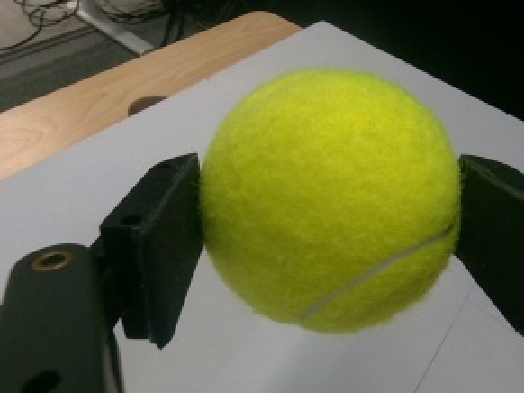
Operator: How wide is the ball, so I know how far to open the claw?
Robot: about 0.067 meters
